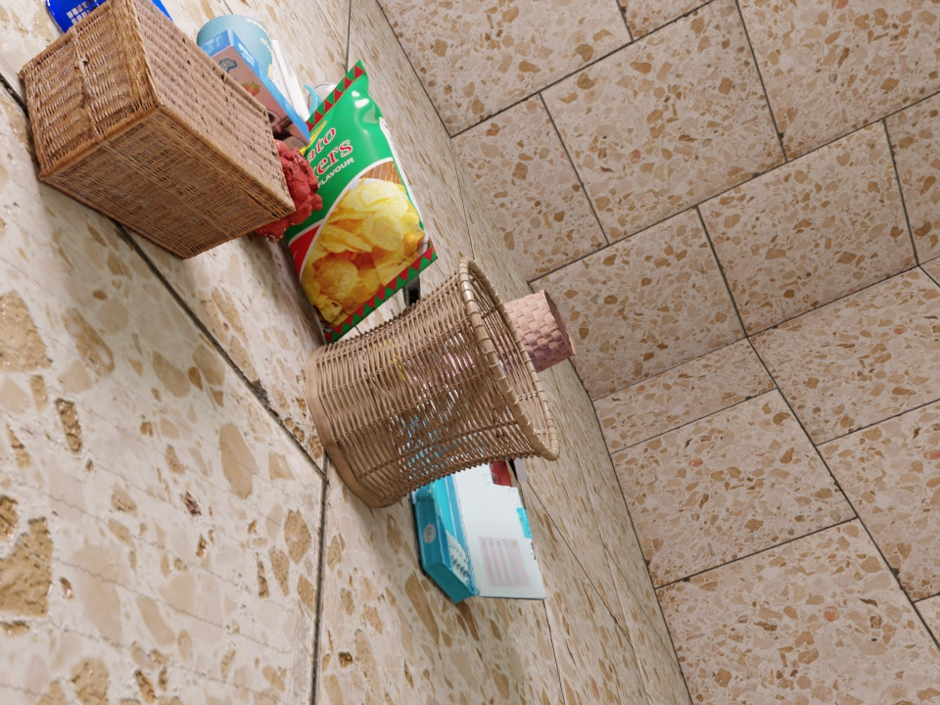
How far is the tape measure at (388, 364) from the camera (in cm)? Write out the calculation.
Edges: (384, 341), (392, 389)
Physical span ≈ 6.2 cm
Span in the image = √((392 − 384)² + (389 − 341)²) = 49 px
Focal length ≈ 900 px
Distance = focal length × physical span ÷ span in the image = 900 × 6.2 ÷ 49 = 113.9 cm
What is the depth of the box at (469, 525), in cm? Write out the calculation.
Edges: (470, 467), (501, 598)
Physical span ≈ 16.6 cm
Span in the image = √((501 − 470)² + (598 − 467)²) = 135 px
Distance = focal length × physical span ÷ span in the image = 900 × 16.6 ÷ 135 = 110.7 cm
